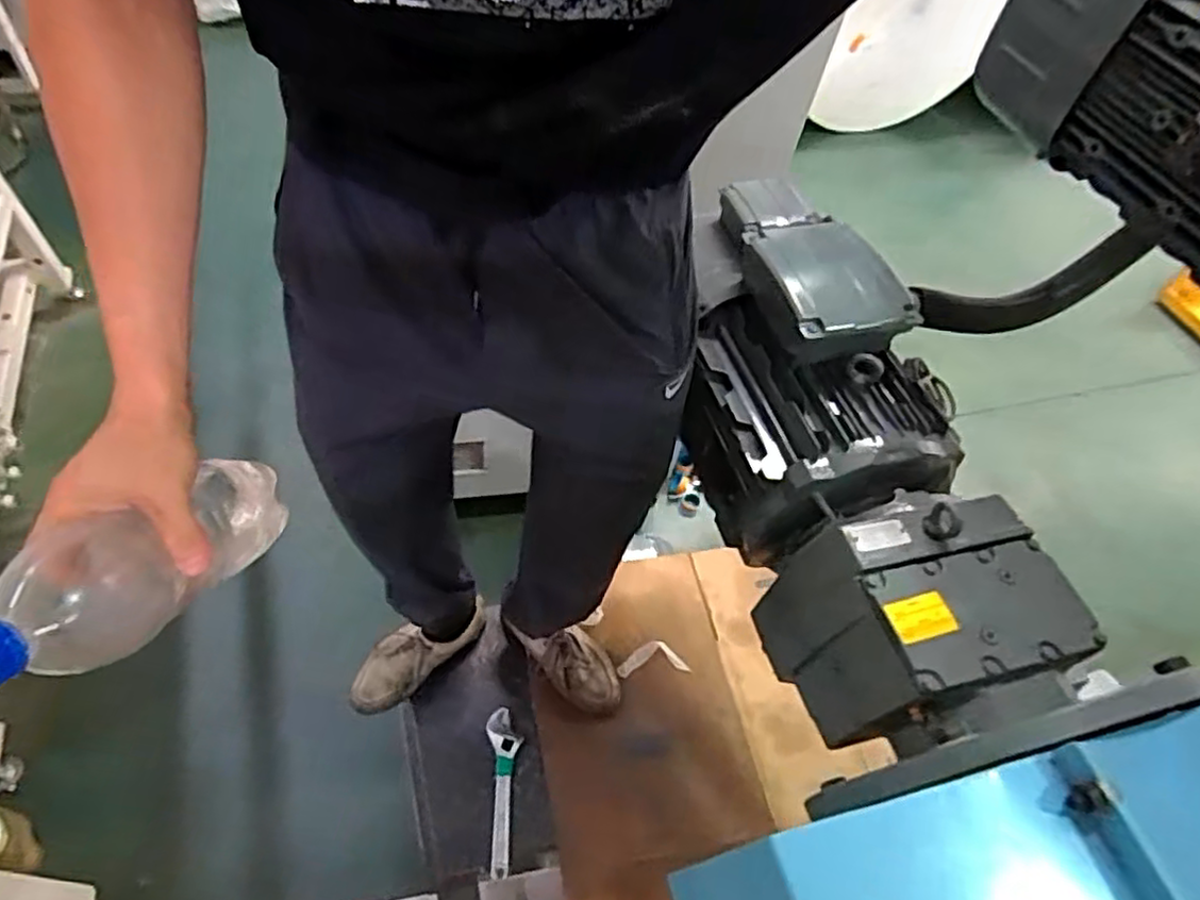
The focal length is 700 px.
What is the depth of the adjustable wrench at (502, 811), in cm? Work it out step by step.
Opposite edges: (503, 707), (508, 876)
True span parallel to the image plane ≈ 26.7 cm
Span in pixels = √((508 - 503)² + (876 - 707)²) = 169 px
Distance from the camera = focal length × true span / span in pixels = 700 × 26.7 / 169 = 110.6 cm
